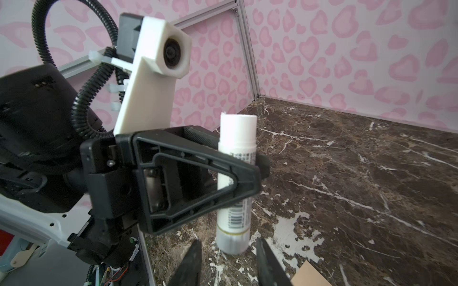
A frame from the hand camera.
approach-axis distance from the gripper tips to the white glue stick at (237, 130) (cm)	3
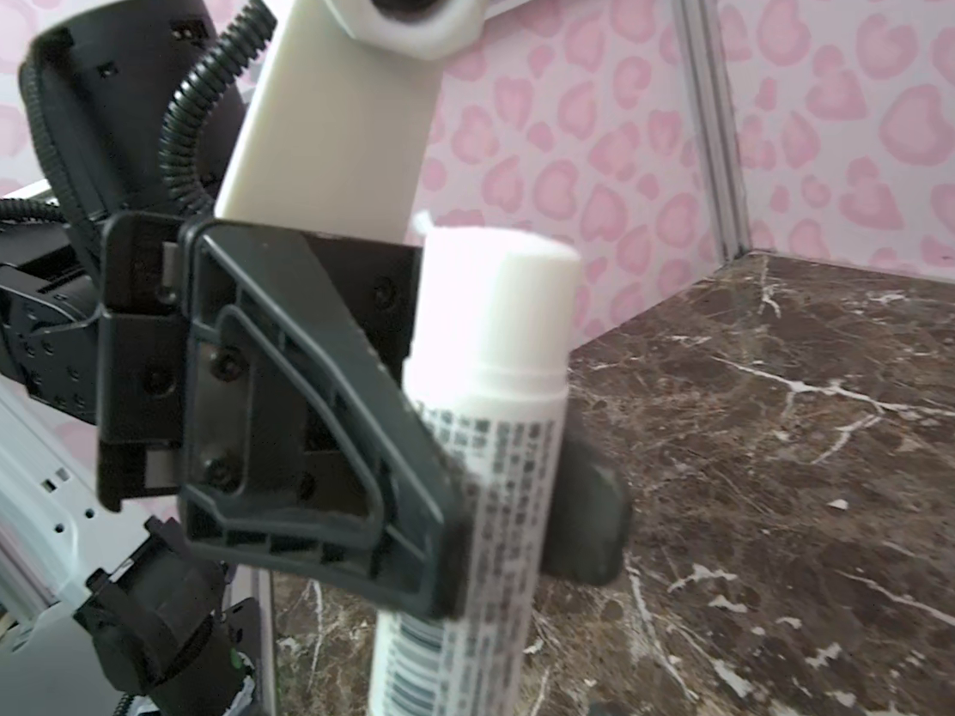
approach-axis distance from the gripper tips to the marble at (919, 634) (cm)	15
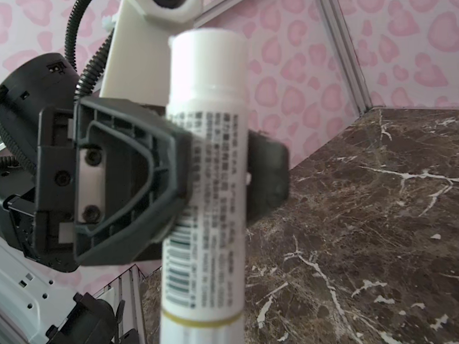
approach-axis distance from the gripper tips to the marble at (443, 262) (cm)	20
